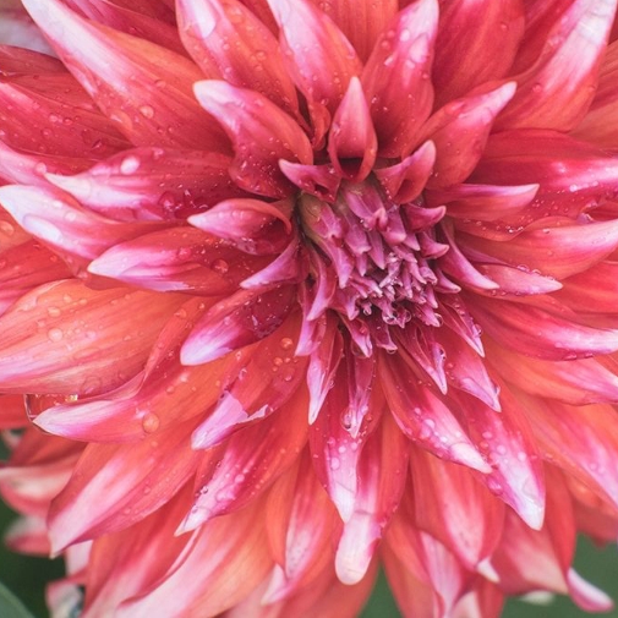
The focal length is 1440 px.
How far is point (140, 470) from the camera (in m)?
0.26
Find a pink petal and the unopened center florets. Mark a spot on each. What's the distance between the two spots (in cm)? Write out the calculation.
Pink petal: pixel (125, 76), depth ≈ 23.3 cm
Unopened center florets: pixel (373, 256), depth ≈ 24.3 cm
Offset across the image ≈ 4.9 cm
Depth offset = 24.3 − 23.3 = 1.0 cm
Distance = √(offset across the image² + depth offset²) = √(4.9² + 1.0²) = 5.0 cm
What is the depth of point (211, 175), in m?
0.24
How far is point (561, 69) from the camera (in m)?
0.24
